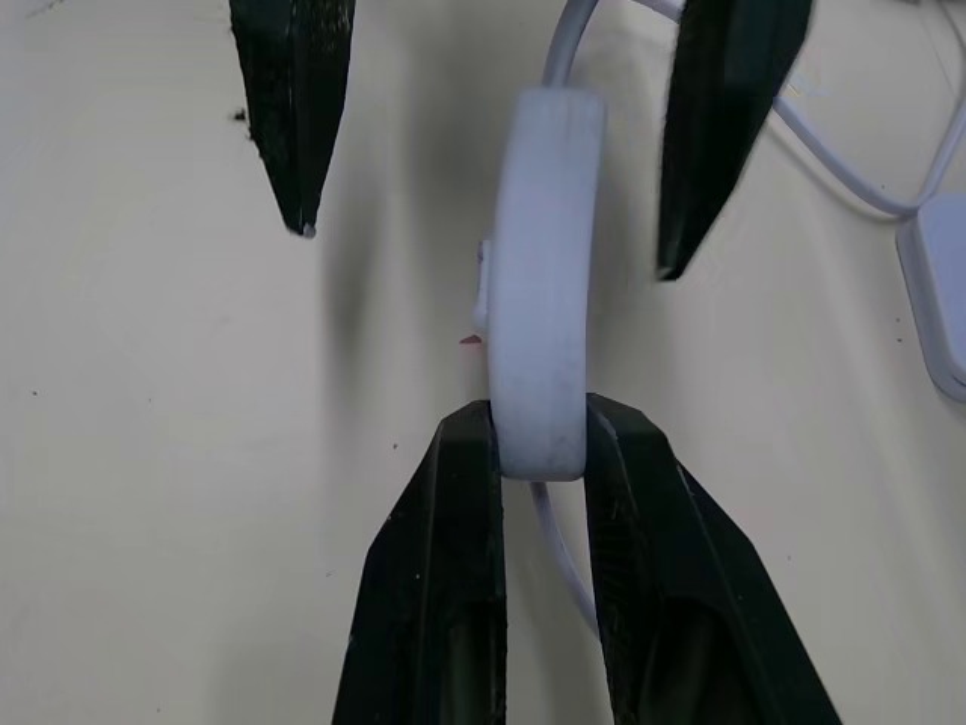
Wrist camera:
The switch at (538,333) is roughly 1.3 cm across.
Along its longest axis, the switch at (538,333) measures 5.4 cm.
In camera coordinates, the switch at (538,333) has a depth of 8.1 cm.
